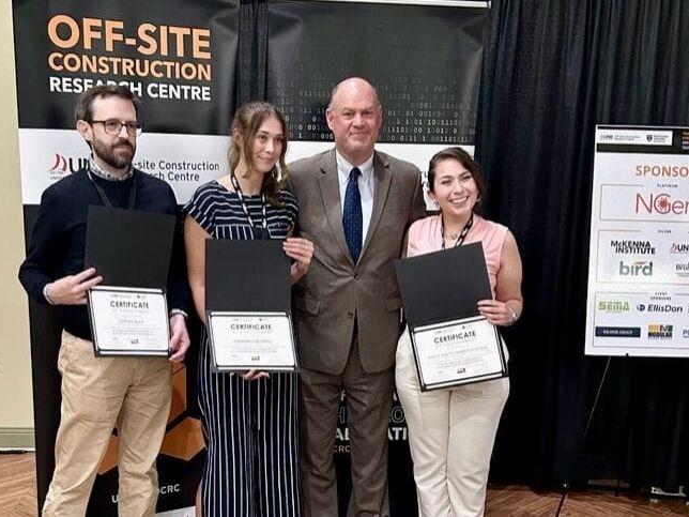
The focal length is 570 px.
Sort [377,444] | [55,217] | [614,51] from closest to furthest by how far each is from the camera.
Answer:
[55,217]
[377,444]
[614,51]

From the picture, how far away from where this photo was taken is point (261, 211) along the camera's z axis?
189 cm

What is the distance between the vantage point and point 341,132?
201cm

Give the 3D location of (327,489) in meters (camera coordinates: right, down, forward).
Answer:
(-0.06, 0.88, 2.19)

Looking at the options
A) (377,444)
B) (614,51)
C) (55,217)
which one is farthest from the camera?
(614,51)

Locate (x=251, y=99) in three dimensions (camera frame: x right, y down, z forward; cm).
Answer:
(-41, -70, 254)

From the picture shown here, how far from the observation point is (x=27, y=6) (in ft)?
6.88

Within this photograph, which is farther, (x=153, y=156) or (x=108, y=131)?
(x=153, y=156)

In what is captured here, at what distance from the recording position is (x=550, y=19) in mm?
2668

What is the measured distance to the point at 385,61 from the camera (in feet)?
8.06

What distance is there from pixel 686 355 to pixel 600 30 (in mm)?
1512

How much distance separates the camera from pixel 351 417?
2174 millimetres

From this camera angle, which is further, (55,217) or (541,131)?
(541,131)

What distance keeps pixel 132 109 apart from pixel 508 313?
54.4 inches

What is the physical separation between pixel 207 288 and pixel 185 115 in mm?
862

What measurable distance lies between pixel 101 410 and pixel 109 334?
1.04ft

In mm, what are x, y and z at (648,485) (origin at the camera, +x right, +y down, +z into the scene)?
(1521, 1134, 2866)

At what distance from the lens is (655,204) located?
239cm

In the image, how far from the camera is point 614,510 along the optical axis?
2783 millimetres

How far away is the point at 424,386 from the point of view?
6.03 ft

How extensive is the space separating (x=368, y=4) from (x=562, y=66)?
977 mm

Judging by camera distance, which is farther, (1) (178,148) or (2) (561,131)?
(2) (561,131)

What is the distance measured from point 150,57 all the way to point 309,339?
1.25 m
